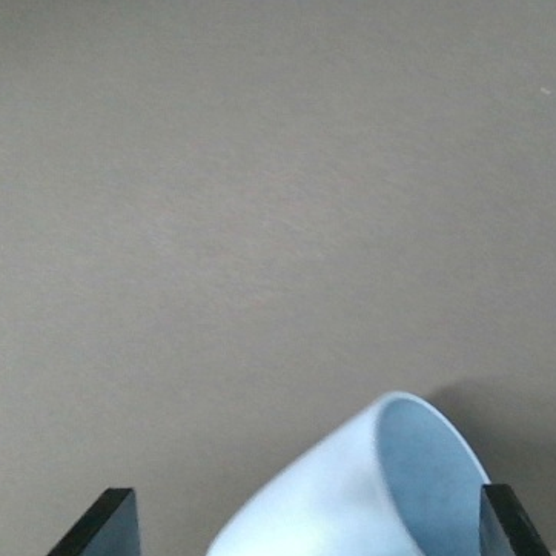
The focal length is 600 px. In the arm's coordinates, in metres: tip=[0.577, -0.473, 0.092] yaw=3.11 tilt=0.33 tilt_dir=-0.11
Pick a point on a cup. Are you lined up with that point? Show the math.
Cup: at (352, 553)
Where the gripper would land: (343, 490)
Offset right in the image ≈ 0.004 m
Offset up in the image ≈ -0.019 m
Image right, in the arm's axes = (cos(yaw), sin(yaw)) = (cos(3.11), sin(3.11)) = (-1.000, 0.032)
Image up, in the arm's axes = (-sin(yaw), cos(yaw)) = (-0.032, -1.000)
Move = offset right · image right + offset up · image up = 0.004 · (-1.000, 0.032) + (-0.019) · (-0.032, -1.000) = (-0.003, 0.019) m
Goal = tip + move = (0.577, -0.473) + (-0.003, 0.019) = (0.574, -0.454) m
Length of the move = √((-0.003)² + 0.019²) = 0.019 m
Lined up (within 0.02 m)? 0.019 < 0.02, so yes
